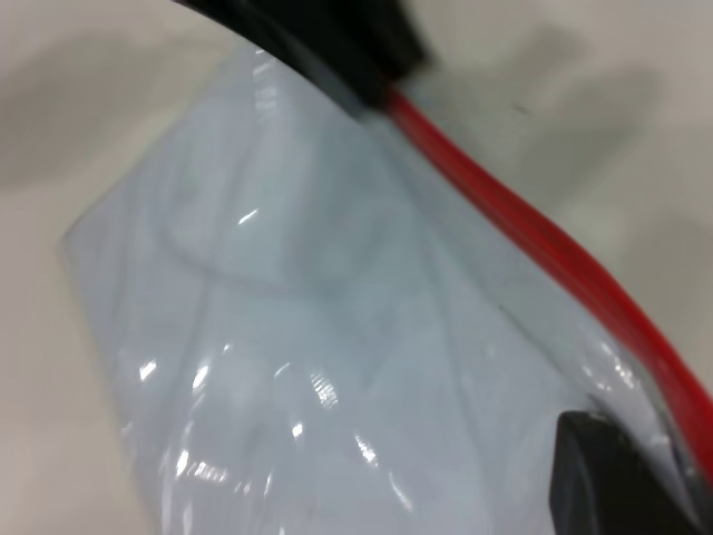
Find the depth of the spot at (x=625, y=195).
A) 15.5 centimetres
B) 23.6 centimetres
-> B
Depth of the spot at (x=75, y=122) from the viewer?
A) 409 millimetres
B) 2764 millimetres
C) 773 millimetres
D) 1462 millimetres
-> A
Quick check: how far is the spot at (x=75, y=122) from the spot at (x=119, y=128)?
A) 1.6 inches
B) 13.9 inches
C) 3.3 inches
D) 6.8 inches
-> A
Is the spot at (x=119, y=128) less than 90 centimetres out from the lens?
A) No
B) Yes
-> B
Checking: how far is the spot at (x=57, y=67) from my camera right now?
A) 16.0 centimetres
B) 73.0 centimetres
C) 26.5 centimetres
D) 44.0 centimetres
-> D
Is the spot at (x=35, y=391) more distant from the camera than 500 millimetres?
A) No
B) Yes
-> A
